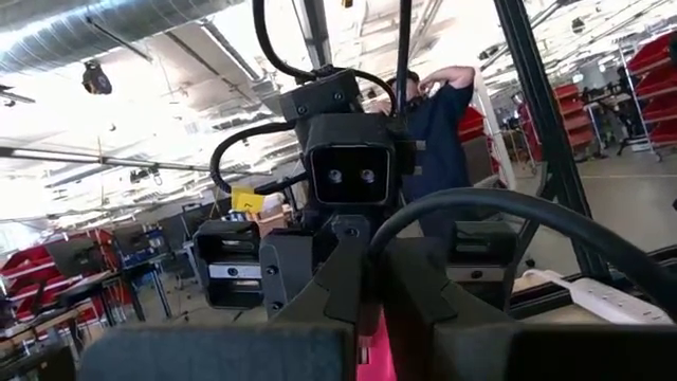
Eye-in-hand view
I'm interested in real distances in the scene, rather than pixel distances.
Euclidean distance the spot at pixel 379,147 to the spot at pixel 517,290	0.65 metres.
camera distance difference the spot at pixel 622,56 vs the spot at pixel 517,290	3.89 metres.
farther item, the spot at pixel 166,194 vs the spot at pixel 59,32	The spot at pixel 166,194.
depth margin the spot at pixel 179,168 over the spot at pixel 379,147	4.87 metres.
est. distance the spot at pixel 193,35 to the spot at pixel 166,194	2.42 metres.
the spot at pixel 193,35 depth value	3.29 metres.
